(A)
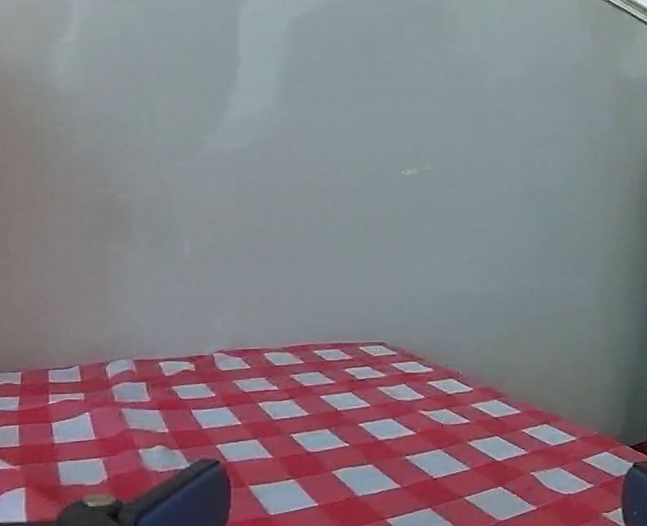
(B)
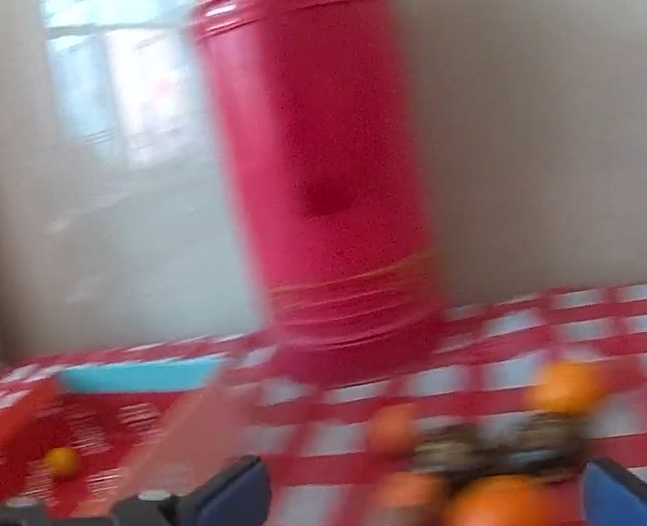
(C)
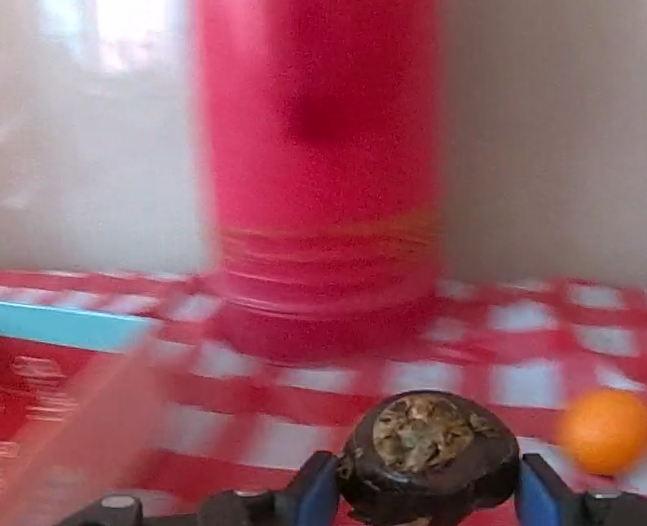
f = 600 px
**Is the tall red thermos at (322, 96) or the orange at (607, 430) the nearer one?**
The orange

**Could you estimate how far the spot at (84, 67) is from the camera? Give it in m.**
0.489 meters

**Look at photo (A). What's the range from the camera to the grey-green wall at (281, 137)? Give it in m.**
0.630 meters

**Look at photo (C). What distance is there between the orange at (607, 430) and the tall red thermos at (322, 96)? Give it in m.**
0.199 meters

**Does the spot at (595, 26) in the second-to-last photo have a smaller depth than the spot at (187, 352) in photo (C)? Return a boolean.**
False

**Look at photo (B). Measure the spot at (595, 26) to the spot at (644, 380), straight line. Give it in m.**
0.300 meters

